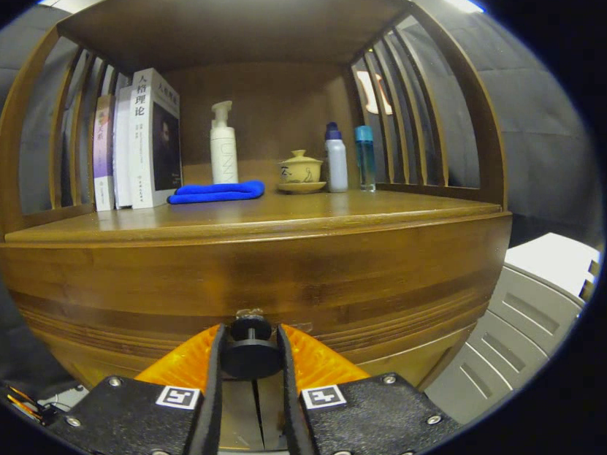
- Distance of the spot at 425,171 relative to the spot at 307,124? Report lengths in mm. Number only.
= 286
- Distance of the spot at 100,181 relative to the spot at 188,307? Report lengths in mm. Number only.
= 313
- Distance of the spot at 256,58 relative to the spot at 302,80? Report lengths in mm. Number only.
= 122
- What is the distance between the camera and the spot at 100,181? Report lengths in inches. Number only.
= 10.8
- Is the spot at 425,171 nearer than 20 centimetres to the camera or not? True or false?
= False
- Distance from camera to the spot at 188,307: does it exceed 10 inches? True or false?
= False
